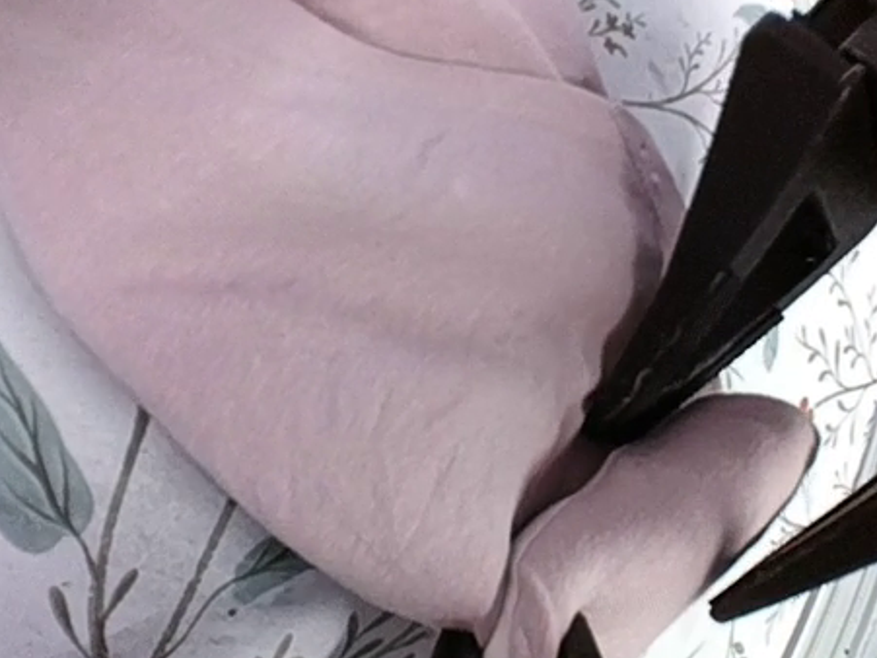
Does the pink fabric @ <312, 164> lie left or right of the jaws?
left
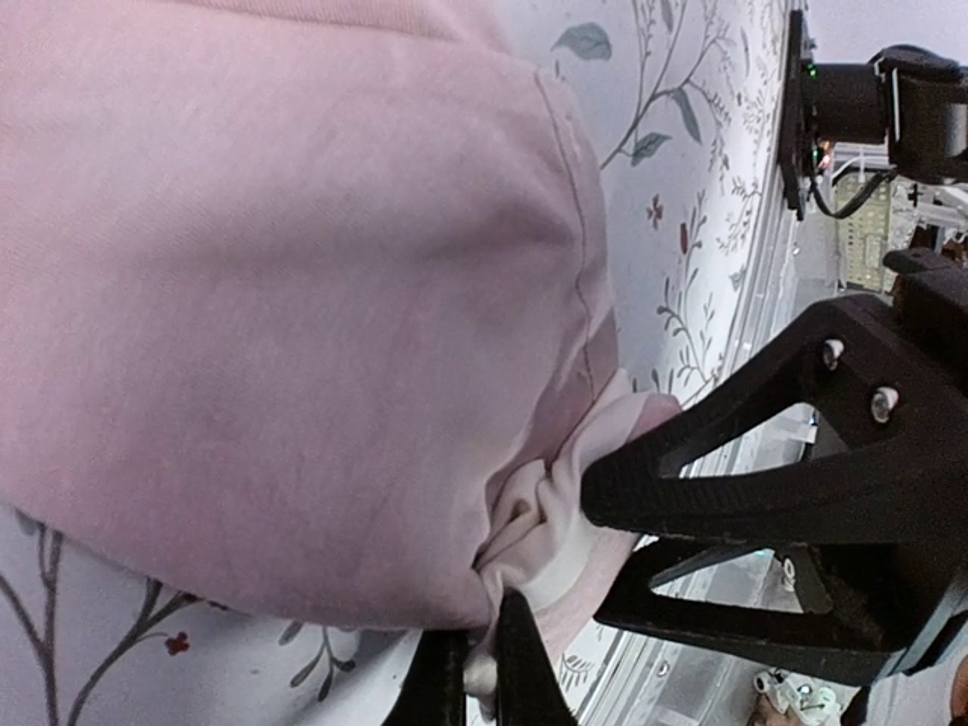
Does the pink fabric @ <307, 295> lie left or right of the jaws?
left
